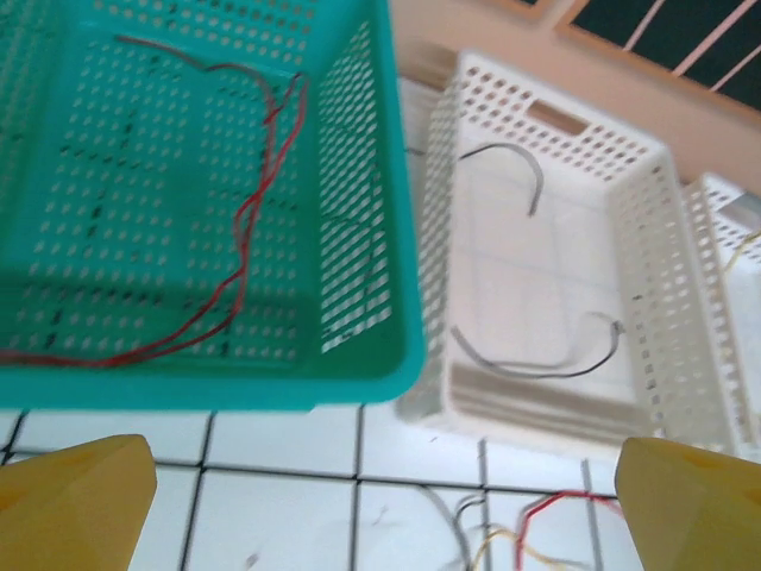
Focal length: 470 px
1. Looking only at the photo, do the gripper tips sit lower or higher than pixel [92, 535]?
Higher.
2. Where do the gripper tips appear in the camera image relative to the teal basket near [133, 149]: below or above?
Below.
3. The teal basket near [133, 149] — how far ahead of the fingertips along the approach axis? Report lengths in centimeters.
28.3 cm.
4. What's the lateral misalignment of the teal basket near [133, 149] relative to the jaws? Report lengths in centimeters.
Left by 18.3 cm.
